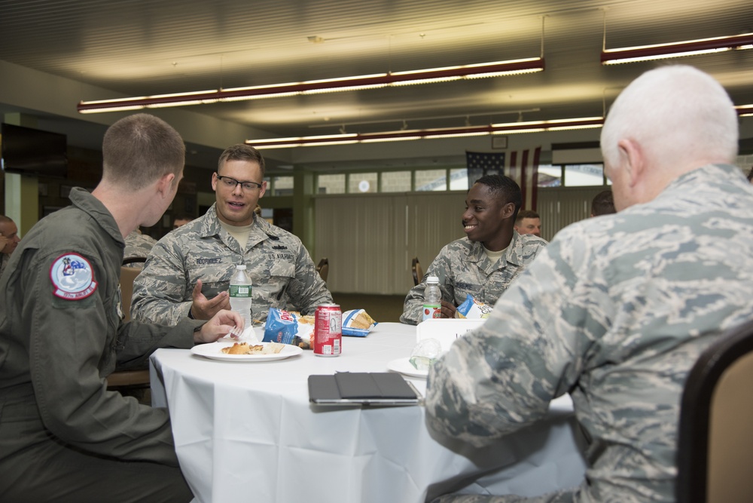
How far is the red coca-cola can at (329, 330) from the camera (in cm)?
187.2
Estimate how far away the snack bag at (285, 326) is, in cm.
207.8
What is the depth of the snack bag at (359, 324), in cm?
236.7
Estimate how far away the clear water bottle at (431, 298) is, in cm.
234.2
